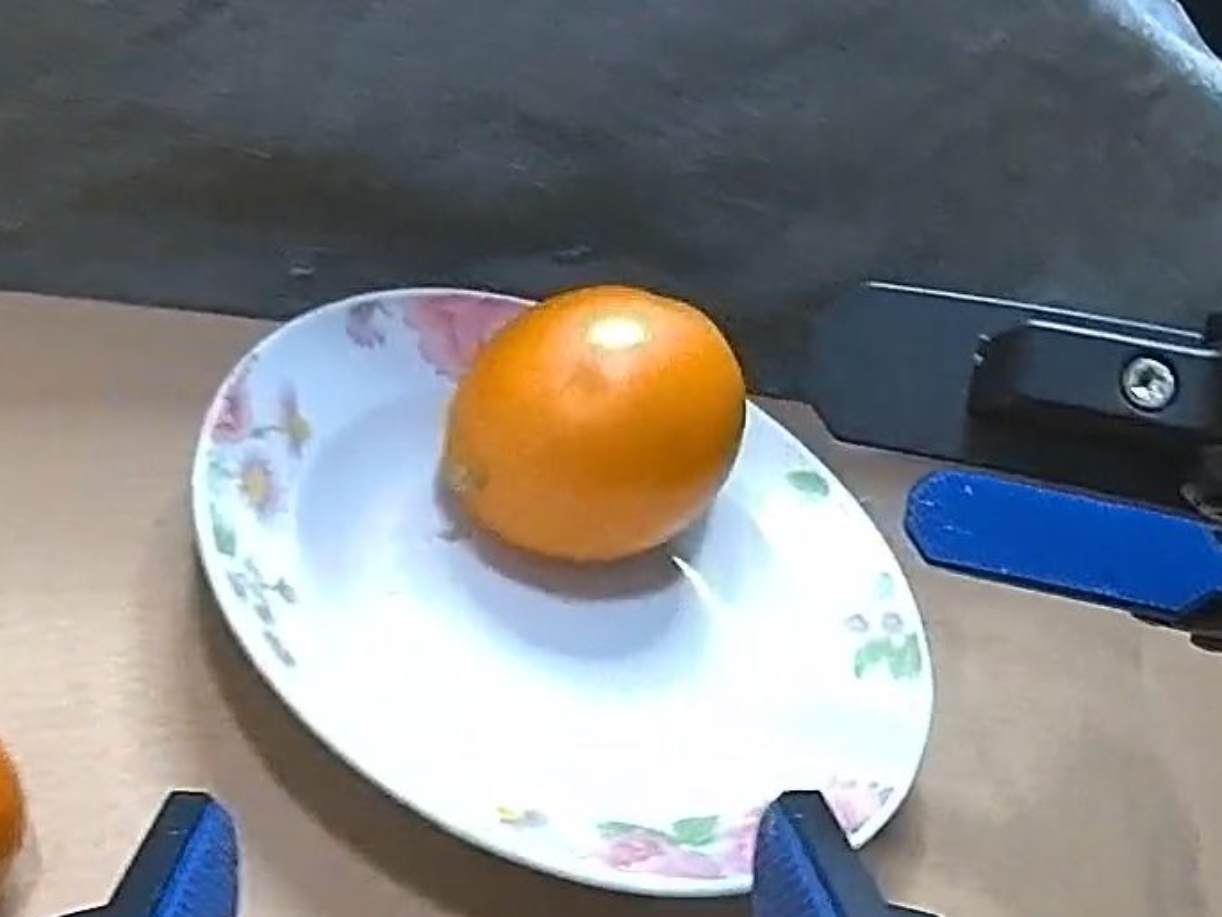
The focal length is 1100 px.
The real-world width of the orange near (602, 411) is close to 6.5 cm.
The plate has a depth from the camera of 24.2 cm.
